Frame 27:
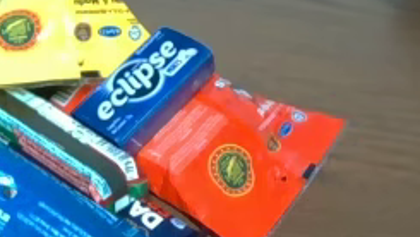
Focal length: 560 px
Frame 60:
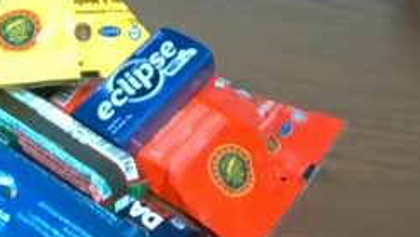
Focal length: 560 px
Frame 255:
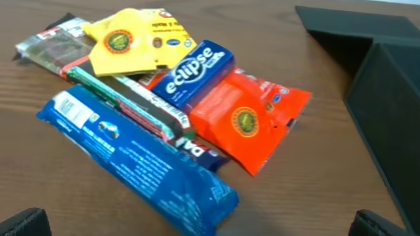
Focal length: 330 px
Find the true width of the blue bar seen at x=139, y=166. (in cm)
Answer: 4.2 cm
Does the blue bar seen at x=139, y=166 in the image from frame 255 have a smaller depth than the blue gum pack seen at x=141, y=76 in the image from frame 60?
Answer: yes
